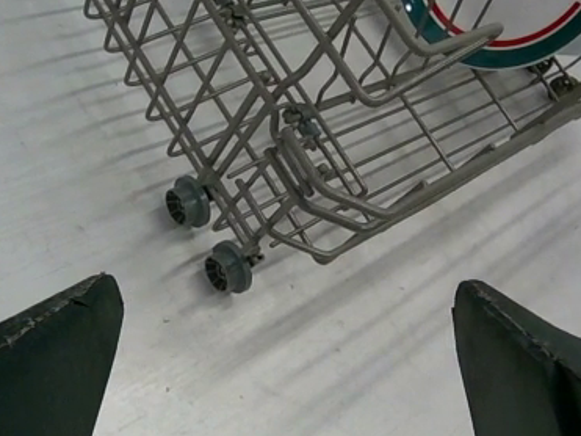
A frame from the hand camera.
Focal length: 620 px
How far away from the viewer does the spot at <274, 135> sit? 30.4 cm.
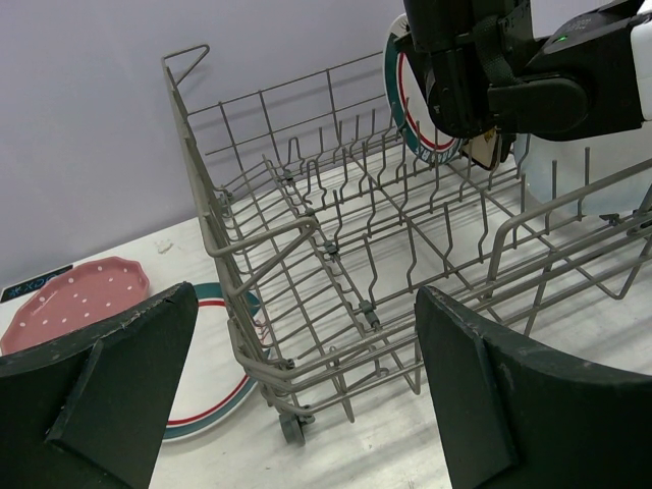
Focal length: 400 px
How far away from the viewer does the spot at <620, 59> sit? 21.2 cm.
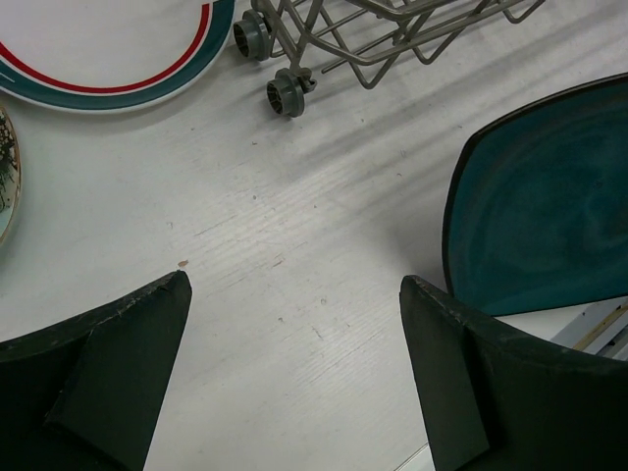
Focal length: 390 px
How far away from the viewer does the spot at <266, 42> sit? 28.4 cm.
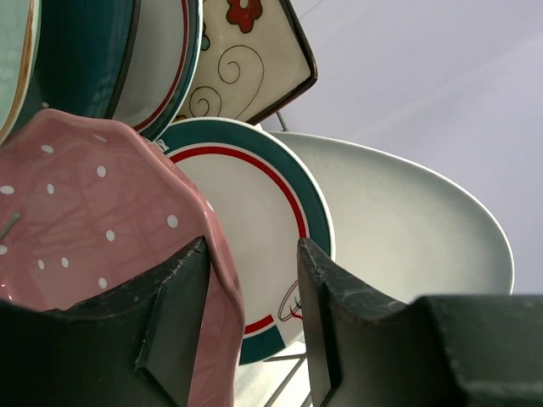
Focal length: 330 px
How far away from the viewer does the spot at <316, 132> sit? 65.3 cm.
